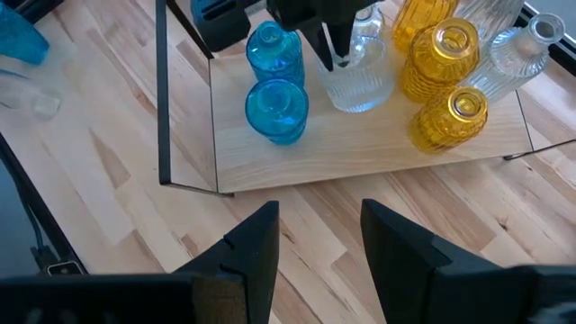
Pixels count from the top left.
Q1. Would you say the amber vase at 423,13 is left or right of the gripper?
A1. Right.

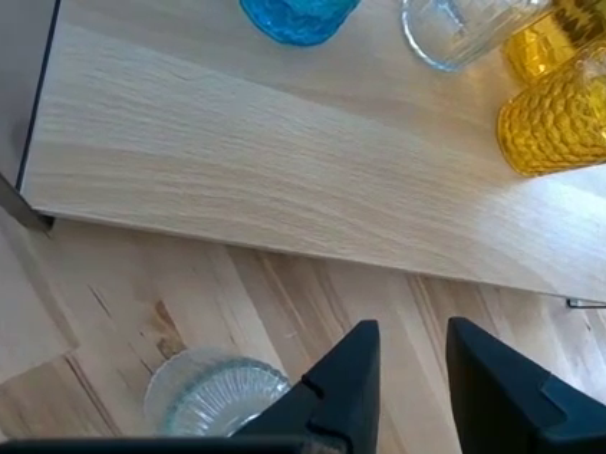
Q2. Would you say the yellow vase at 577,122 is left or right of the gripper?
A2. Right.

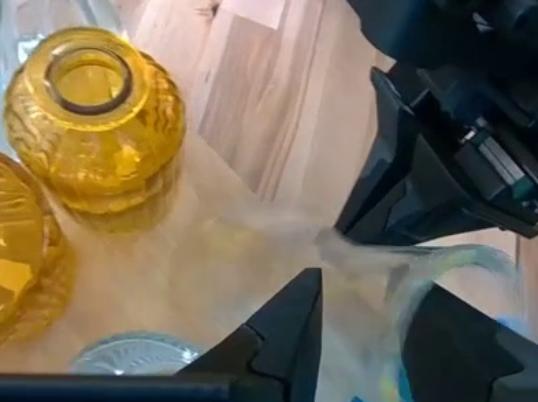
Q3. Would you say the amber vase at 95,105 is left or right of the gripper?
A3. Left.

